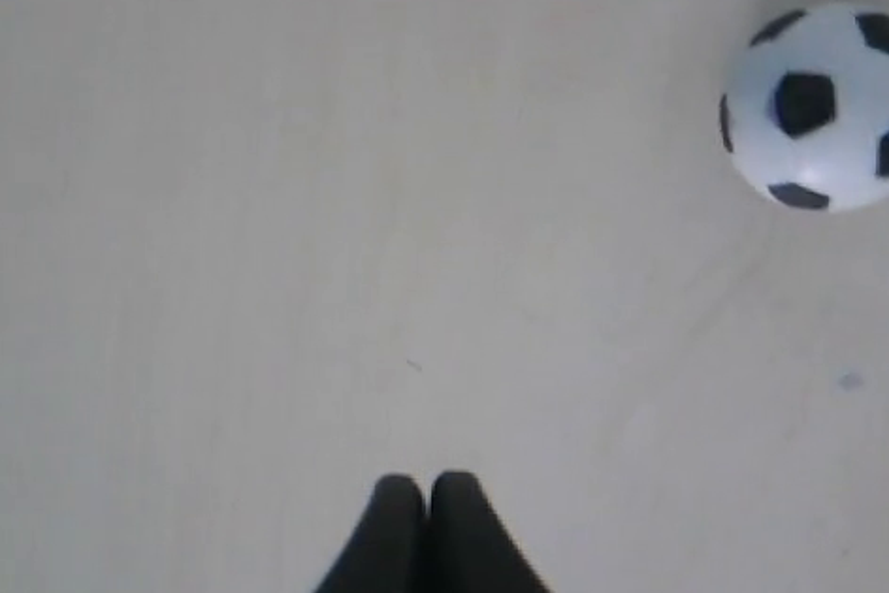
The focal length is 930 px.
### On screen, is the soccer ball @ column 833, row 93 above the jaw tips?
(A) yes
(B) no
(A) yes

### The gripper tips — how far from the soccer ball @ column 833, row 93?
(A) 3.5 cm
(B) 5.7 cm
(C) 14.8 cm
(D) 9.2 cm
(D) 9.2 cm

